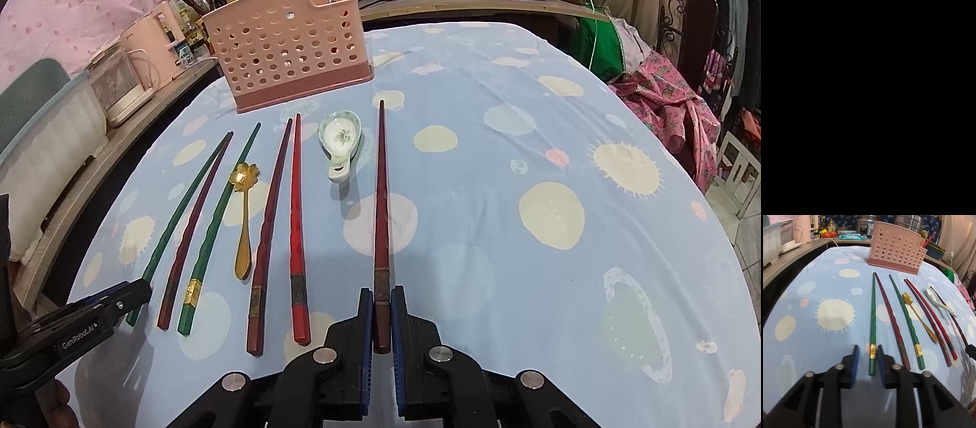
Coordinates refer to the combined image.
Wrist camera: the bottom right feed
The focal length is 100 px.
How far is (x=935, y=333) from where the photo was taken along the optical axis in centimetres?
15.8

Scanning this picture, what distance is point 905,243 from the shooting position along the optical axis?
214 millimetres

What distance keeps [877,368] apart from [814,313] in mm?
127

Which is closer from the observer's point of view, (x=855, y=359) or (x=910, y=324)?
(x=855, y=359)

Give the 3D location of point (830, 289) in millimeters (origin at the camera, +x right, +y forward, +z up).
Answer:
(-79, 186, 63)

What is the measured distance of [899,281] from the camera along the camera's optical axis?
24.5cm

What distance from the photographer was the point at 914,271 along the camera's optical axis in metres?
0.298

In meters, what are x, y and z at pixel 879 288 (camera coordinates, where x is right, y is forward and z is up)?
(0.021, 0.210, 0.071)

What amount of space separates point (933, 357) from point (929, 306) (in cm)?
11.7

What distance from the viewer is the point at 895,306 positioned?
182 millimetres

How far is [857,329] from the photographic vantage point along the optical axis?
143mm

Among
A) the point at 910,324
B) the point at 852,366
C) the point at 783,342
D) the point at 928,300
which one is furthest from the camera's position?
the point at 928,300

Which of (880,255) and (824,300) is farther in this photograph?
(880,255)

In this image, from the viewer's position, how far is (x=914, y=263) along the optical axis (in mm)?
273

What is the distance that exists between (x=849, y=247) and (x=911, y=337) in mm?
513

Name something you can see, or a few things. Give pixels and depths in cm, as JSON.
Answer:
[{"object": "pink perforated utensil basket", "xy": [895, 252], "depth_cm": 24.3}, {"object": "dark red chopstick", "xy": [892, 319], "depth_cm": 16.1}, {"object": "flower-shaped bowl", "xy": [916, 315], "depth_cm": 17.9}, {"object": "white ceramic spoon", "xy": [938, 300], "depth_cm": 22.1}, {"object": "pale blue spotted cloth", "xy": [805, 329], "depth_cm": 12.9}, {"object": "green chopstick", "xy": [873, 319], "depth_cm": 15.7}]

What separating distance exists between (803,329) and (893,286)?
0.678 ft

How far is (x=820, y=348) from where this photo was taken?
0.385 feet
